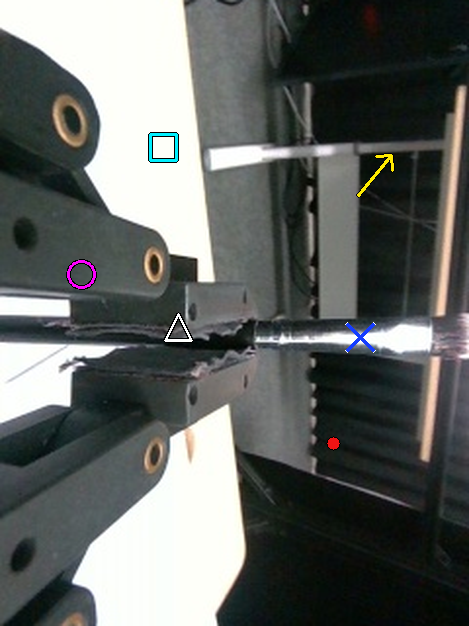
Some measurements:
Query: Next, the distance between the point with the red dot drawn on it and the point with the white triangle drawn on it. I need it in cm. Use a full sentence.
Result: As the crow flies, the point with the red dot drawn on it to the point with the white triangle drawn on it is 263.9 centimeters.
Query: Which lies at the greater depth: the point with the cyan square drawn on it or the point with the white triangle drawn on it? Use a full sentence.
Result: Seen from the camera, of the point with the cyan square drawn on it and the point with the white triangle drawn on it the further one is the point with the cyan square drawn on it.
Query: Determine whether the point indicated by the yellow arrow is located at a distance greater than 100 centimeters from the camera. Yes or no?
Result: Yes.
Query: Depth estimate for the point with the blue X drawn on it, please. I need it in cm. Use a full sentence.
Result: Looking through the camera, the point with the blue X drawn on it is about 9.9 centimeters away.
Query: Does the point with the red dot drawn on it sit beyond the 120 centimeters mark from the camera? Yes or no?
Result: Yes.
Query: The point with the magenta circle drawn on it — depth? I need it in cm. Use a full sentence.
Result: The point with the magenta circle drawn on it has a depth from the camera of 5.6 centimeters.
